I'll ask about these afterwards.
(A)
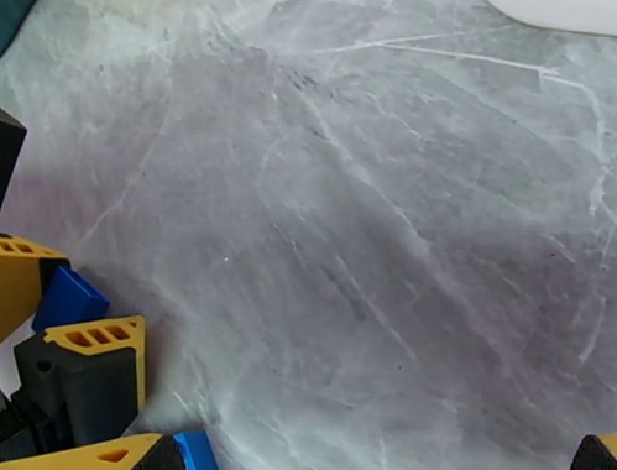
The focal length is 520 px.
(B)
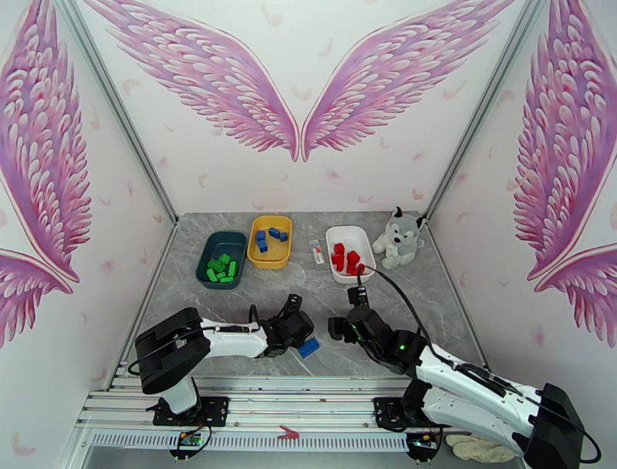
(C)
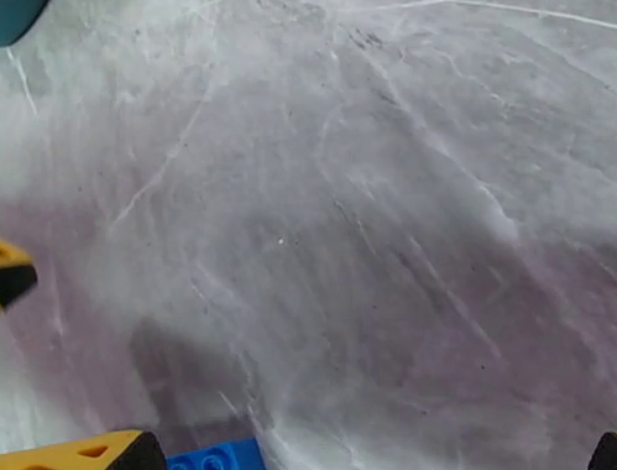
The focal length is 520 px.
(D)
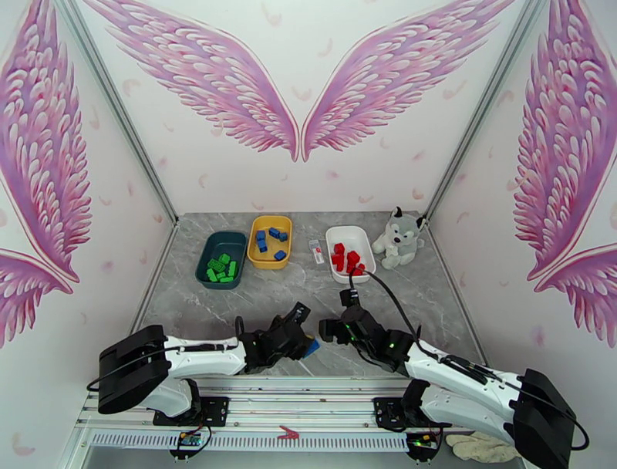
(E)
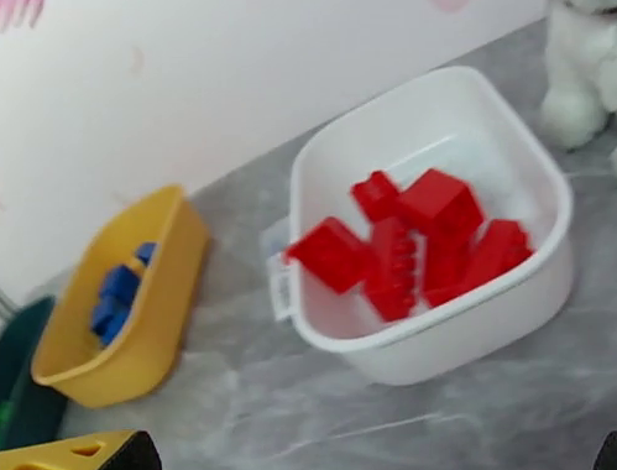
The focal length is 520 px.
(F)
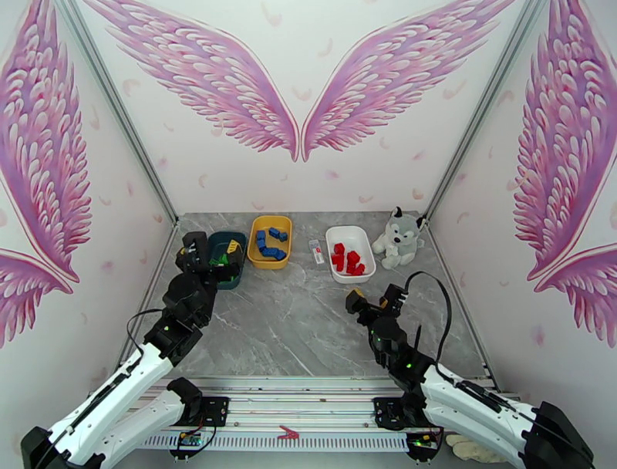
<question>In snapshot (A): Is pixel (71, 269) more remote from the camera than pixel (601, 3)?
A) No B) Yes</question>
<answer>B</answer>
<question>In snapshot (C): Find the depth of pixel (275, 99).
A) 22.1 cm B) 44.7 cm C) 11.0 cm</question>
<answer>A</answer>
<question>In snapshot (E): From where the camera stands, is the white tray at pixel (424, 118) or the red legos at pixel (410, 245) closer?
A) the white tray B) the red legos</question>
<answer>B</answer>
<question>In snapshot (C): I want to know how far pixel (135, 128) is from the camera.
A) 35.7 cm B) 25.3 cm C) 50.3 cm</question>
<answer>B</answer>
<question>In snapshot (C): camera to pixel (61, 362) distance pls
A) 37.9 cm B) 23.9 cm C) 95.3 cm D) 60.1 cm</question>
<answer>B</answer>
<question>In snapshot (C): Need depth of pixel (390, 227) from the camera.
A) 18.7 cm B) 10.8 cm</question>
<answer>A</answer>
